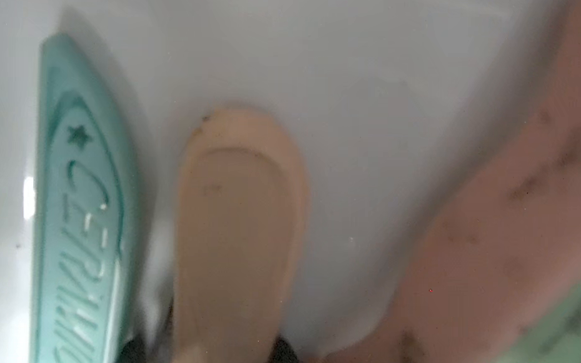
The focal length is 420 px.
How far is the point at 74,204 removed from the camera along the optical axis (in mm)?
69

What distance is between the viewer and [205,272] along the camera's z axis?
0.074 metres

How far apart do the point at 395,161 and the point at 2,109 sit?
0.226ft

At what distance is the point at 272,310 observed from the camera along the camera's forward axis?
8.1 centimetres

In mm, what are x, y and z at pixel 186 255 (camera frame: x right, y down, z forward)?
(-18, 12, 72)

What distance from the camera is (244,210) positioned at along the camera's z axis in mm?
70

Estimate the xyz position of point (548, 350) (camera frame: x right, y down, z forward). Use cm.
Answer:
(4.3, 2.6, 8.6)

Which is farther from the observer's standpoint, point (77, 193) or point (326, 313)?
point (326, 313)

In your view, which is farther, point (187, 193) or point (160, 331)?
point (160, 331)

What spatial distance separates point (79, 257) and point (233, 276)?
0.094 ft

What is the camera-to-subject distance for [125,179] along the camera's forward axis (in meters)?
0.068

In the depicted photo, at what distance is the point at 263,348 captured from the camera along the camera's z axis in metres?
0.085

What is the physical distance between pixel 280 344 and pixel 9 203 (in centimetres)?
6.2

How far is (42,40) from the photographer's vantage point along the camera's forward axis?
0.058 m

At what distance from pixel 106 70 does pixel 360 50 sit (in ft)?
0.133

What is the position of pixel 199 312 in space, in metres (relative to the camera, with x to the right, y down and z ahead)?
(-0.017, 0.022, 0.078)

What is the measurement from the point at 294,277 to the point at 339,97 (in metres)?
0.036

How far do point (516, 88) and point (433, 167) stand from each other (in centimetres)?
1.7

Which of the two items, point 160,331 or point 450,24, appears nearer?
point 450,24

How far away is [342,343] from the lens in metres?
0.097

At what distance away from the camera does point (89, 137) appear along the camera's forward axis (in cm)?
6.2
